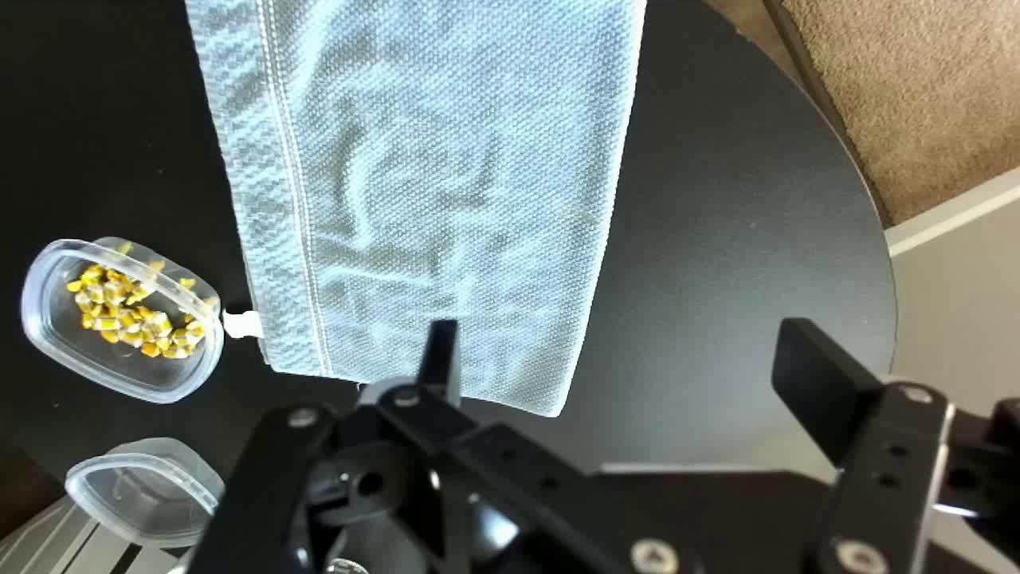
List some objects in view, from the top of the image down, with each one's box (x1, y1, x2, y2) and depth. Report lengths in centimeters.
- light blue towel: [187, 0, 644, 415]; 49.4 cm
- clear plastic container: [21, 238, 224, 403]; 57.2 cm
- clear plastic container: [65, 438, 224, 548]; 79.9 cm

